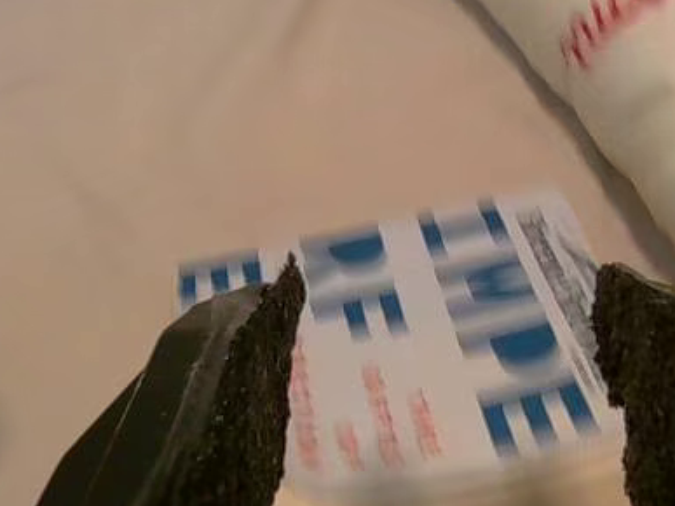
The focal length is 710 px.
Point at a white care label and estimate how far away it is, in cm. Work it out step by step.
Pixel: (445, 369)
Opposite edges: (375, 224), (429, 480)
Size in the image = √((429 − 375)² + (480 − 224)²) = 262 px
True size ≈ 12.9 cm
Distance from the camera = focal length × true size / size in the image = 710 × 12.9 / 262 = 35.0 cm
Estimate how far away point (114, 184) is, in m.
0.401
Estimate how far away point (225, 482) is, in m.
0.071
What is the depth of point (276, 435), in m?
0.092
